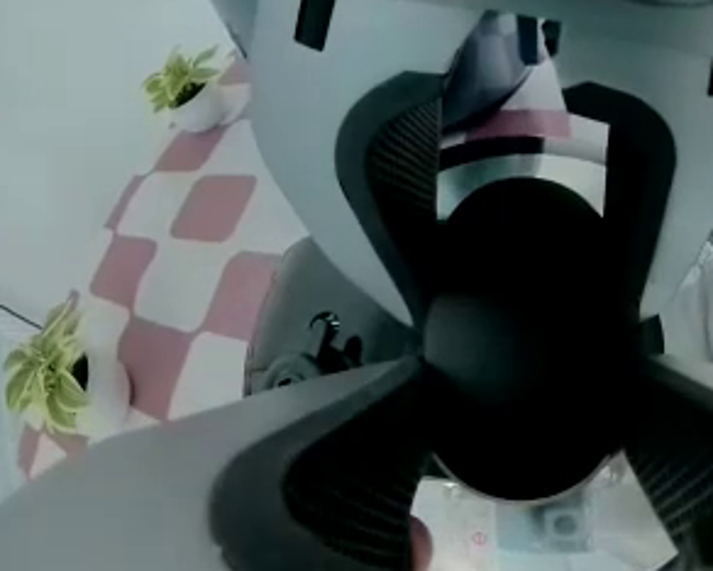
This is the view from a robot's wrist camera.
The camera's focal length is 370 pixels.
How far is point (533, 115) from where the picture was taken? Round it.
roughly 0.24 metres
How far from the camera would you say point (689, 189) is? Round it.
roughly 0.07 metres
Looking at this photo, what's the depth of point (438, 313)? Round it.
roughly 0.09 metres
Work out how far point (203, 37) is from the camera's viewpoint. Round it.
roughly 0.55 metres
